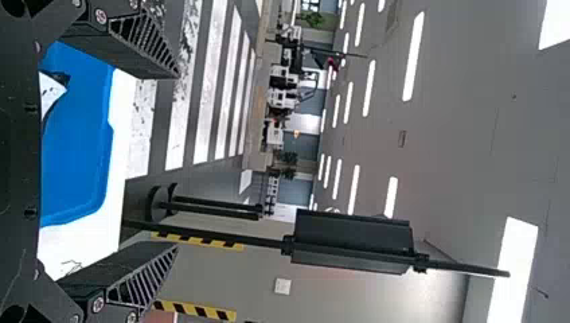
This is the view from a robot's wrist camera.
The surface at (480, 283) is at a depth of 225 cm.
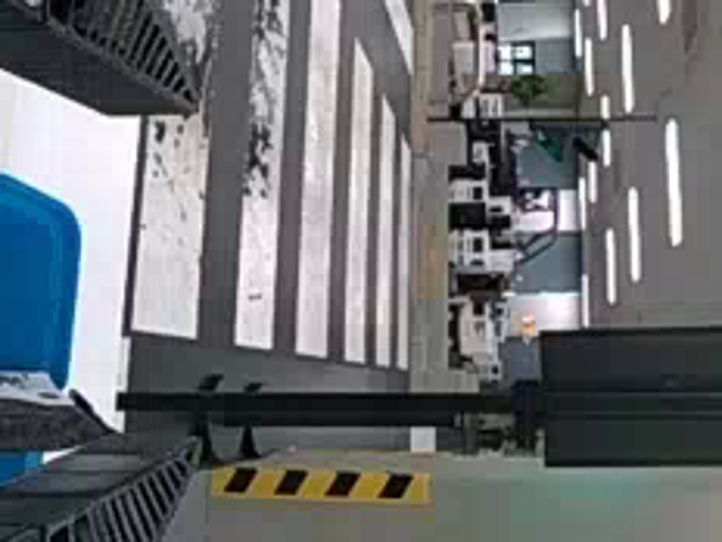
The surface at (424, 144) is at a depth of 724 cm.
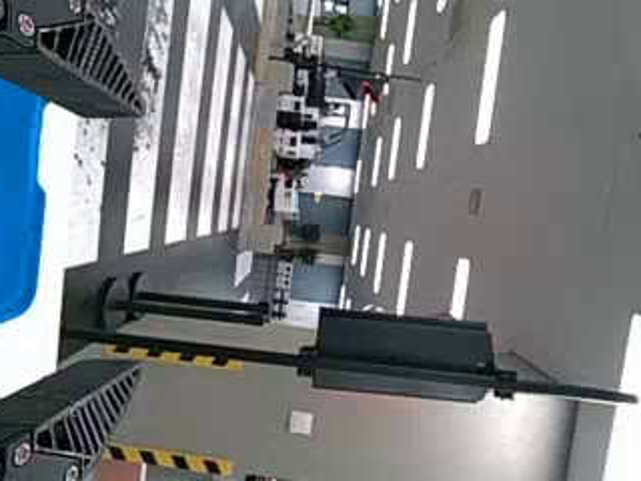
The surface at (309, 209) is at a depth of 1184 cm.
